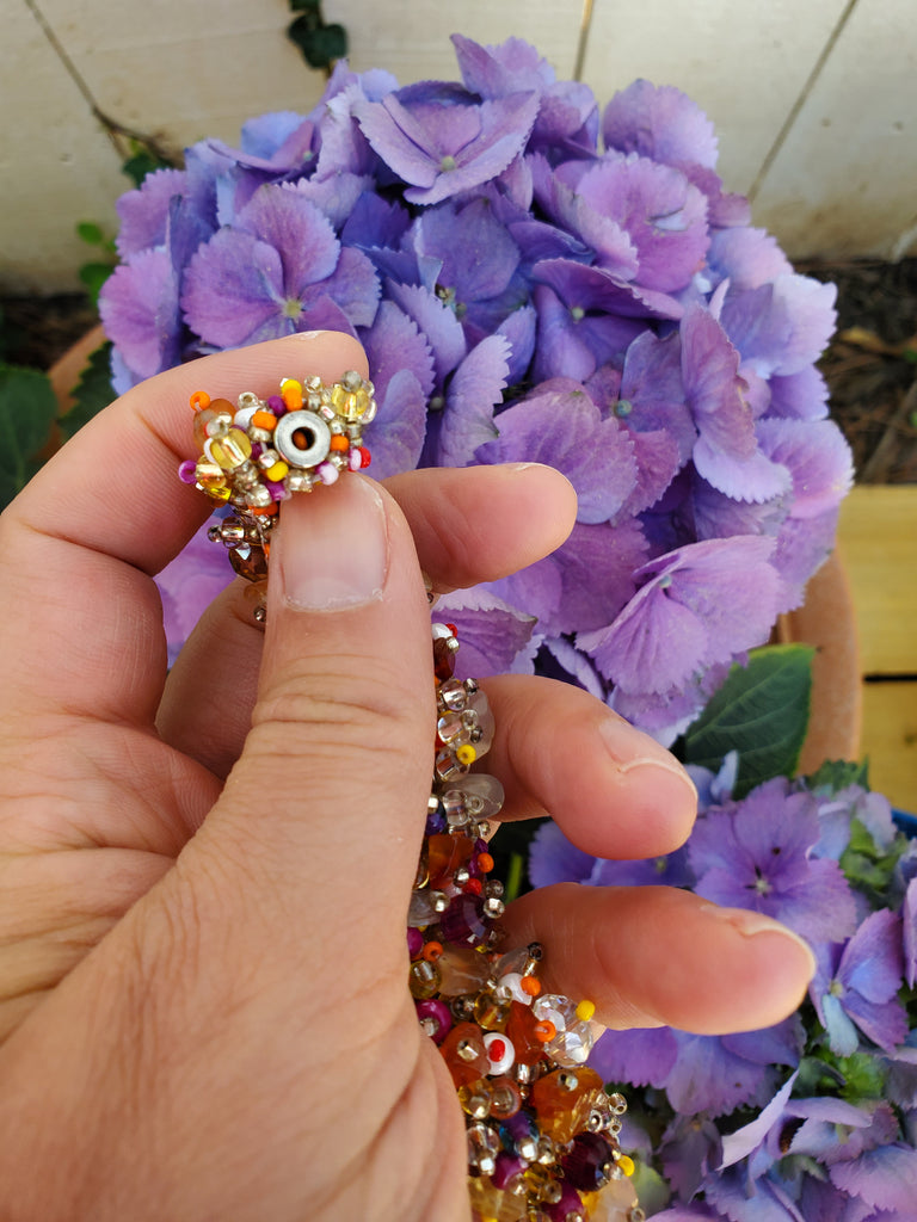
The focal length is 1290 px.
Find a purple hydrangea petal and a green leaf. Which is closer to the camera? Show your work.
Purple hydrangea petal: pixel (689, 615), depth ≈ 25.5 cm
Green leaf: pixel (757, 716), depth ≈ 33.8 cm
Comparison: 25.5 < 33.8
Closer to the camera: purple hydrangea petal
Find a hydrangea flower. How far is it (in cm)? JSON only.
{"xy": [529, 341], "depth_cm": 25.3}
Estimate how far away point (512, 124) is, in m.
0.250
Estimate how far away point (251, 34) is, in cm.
39.2
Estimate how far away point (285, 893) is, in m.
0.184
